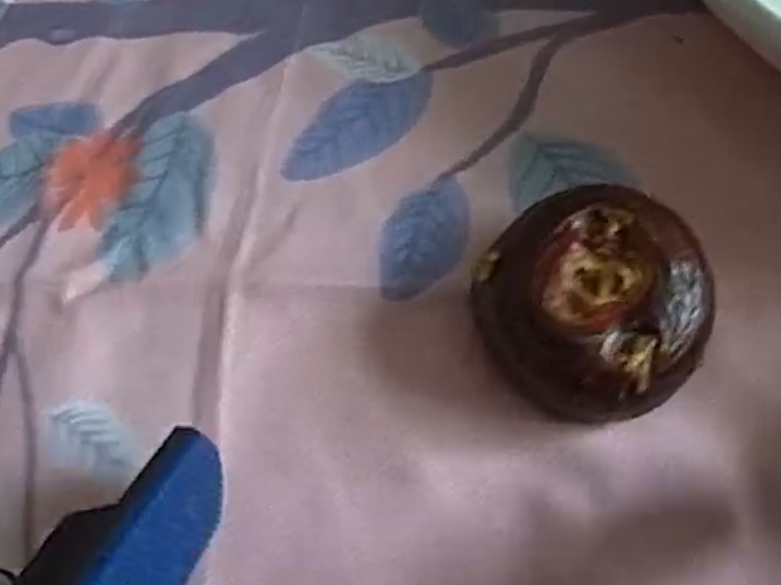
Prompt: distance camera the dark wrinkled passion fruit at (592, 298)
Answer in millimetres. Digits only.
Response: 122

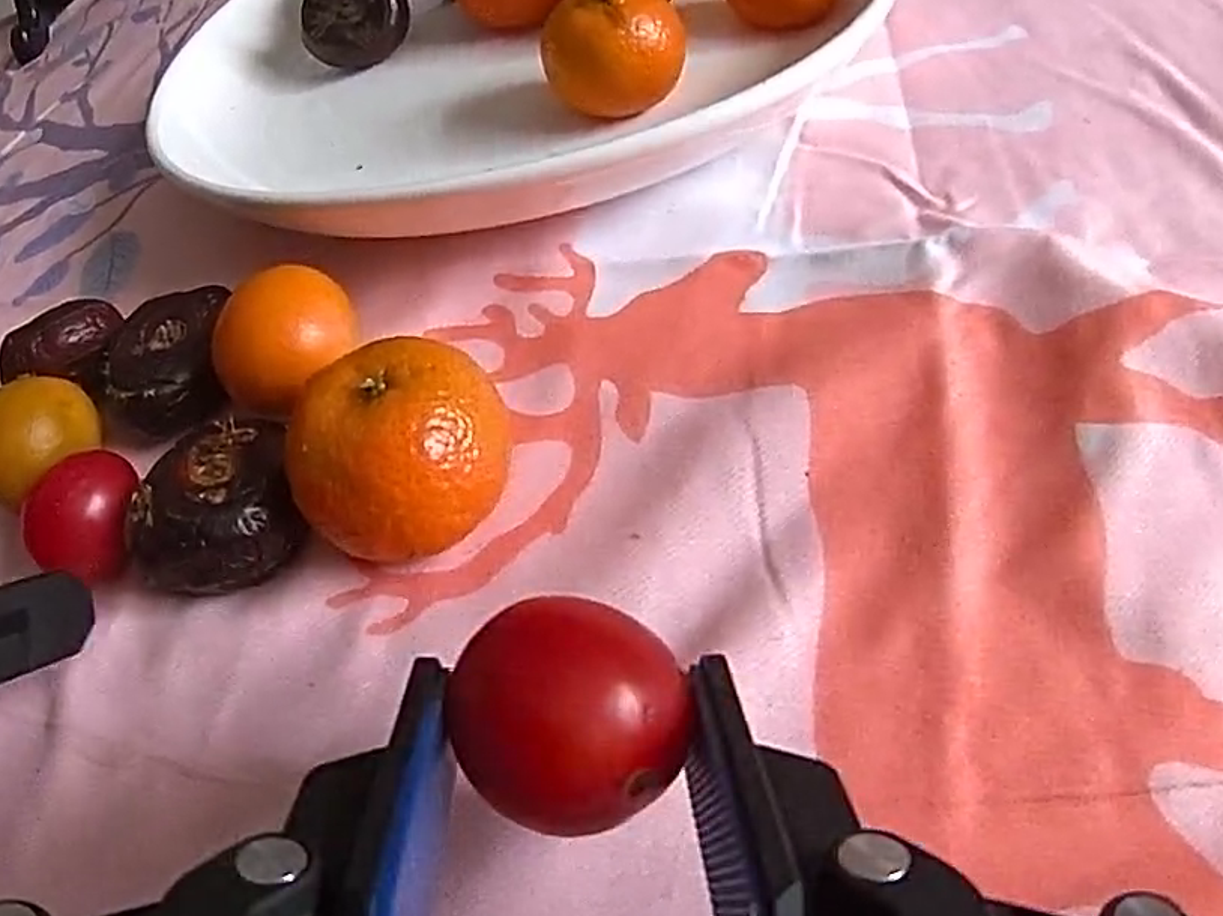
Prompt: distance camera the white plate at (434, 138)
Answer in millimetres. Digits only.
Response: 270

